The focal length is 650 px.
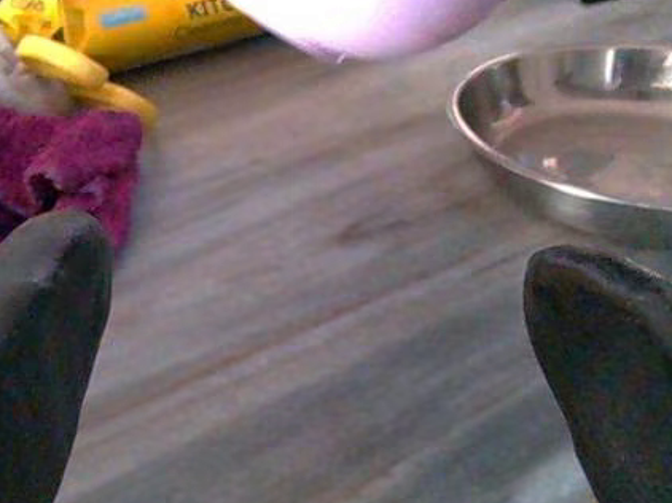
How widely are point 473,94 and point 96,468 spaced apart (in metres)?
0.215

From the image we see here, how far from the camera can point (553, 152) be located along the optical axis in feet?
0.922

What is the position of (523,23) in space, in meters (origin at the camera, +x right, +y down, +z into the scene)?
(0.130, -0.160, 0.453)

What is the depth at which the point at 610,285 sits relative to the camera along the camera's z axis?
0.084 metres

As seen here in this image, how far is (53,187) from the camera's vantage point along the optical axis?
0.240 m

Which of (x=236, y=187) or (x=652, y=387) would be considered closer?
(x=652, y=387)

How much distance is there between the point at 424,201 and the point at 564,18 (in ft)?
0.874

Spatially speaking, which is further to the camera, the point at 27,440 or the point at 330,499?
the point at 330,499

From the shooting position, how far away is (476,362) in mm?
194

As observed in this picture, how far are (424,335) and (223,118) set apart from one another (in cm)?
19.3

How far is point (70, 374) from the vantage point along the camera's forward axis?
0.081 m

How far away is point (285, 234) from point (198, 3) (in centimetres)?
20.8

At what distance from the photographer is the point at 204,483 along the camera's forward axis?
16.2cm

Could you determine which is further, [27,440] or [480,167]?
[480,167]

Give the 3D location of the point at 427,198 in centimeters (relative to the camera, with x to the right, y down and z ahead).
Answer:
(3.7, -2.2, 26.7)

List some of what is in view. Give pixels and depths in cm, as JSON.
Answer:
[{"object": "yellow packet", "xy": [132, 2], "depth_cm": 36.6}]

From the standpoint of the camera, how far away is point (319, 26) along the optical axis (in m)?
0.173

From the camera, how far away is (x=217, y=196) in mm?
276
